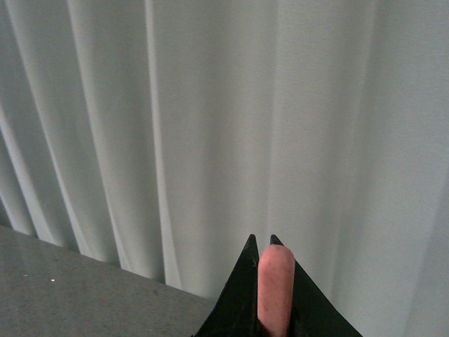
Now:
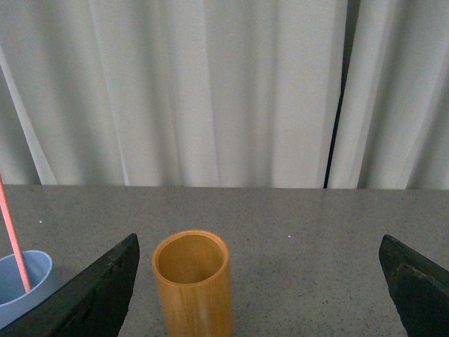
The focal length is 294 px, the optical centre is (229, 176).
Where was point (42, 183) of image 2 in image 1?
[167, 284]
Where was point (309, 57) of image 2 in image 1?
out of view
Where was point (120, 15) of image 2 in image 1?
[310, 135]
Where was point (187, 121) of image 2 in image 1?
[369, 274]
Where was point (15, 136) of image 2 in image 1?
[151, 231]
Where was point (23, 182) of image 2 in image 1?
[149, 275]
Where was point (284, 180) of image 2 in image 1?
out of view
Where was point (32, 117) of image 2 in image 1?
[173, 223]
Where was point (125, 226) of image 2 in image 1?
out of view
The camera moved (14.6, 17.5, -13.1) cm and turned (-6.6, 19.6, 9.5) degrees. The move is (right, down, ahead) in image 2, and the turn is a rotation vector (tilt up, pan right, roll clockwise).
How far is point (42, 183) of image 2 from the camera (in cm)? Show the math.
In image 1: (167, 284)
Lens distortion: small
Corrected for the turn = (167, 284) rotated by (6.6, -19.6, -9.5) degrees = (73, 276)
Parallax in y = 276 - 183 = 93 px
Pixels from centre = 276 - 176 = 100 px
Depth = (focal length * move down - pixels from centre * move ahead) / parallax = (294 * 17.5 - 100 * (-13.1)) / 93 = (5145 - (-1310)) / 93 = 6455 / 93 = 69.4 cm
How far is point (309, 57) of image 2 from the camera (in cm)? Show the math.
In image 1: out of view, so can't triangulate
Depth ~ 51.1 cm
